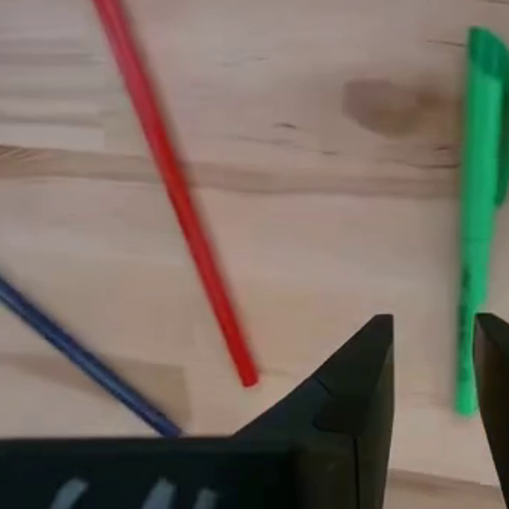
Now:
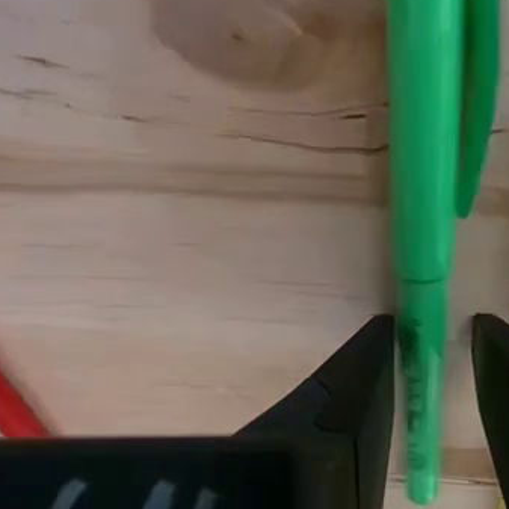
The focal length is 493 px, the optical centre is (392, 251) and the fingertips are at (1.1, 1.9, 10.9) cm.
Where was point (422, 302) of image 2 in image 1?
[475, 257]
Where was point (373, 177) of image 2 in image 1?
[452, 181]
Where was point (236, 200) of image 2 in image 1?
[377, 196]
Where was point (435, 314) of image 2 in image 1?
[483, 265]
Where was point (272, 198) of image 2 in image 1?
[397, 195]
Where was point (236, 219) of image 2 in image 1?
[376, 208]
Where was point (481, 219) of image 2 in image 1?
out of view
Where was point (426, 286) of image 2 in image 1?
[477, 244]
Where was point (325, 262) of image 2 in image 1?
[424, 232]
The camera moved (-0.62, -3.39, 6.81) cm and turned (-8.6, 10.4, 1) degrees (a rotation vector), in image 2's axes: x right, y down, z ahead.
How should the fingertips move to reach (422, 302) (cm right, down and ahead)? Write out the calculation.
In image 1: (475, 257)
Lens distortion: small
Without the rotation = (475, 257) rotated by (8.6, -10.4, -1) degrees = (384, 182)
Parallax in y = 182 - 302 = -120 px
Pixels from centre = 182 - 251 = -69 px
Depth = (focal length × move down - pixels from centre × move ahead) / parallax = (493 × (-3.39) - (-69) × 6.81) / (-120) = (-1671.27 - (-469.89)) / (-120) = -1201.38 / (-120) = 10.0 cm
Right of the camera = (x - centre x) × depth / focal length = (422 - 392) × 10.0 / 493 = 0.6 cm
Down from the camera = (y - centre y) × depth / focal length = (302 - 251) × 10.0 / 493 = 1.0 cm
From the fingertips = (right, down, depth) - fingertips = (0.6, 1.0, 10.0) - (1.1, 1.9, 10.9) = (-0.5, -0.9, -0.9) cm
Between the fingers? maybe
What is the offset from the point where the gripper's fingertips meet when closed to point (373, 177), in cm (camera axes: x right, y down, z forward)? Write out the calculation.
In image 1: (452, 181)
Lens distortion: small
Without the rotation = (452, 181) rotated by (8.6, -10.4, -1) degrees = (361, 103)
Parallax in y = 103 - 177 = -74 px
Pixels from centre = 103 - 251 = -148 px
Depth = (focal length × move down - pixels from centre × move ahead) / parallax = (493 × (-3.39) - (-148) × 6.81) / (-74) = (-1671.27 - (-1007.88)) / (-74) = -663.39 / (-74) = 9.0 cm
Right of the camera = (x - centre x) × depth / focal length = (373 - 392) × 9.0 / 493 = -0.3 cm
Down from the camera = (y - centre y) × depth / focal length = (177 - 251) × 9.0 / 493 = -1.4 cm
From the fingertips = (right, down, depth) - fingertips = (-0.3, -1.4, 9.0) - (1.1, 1.9, 10.9) = (-1.4, -3.3, -1.9) cm
Between the fingers? no
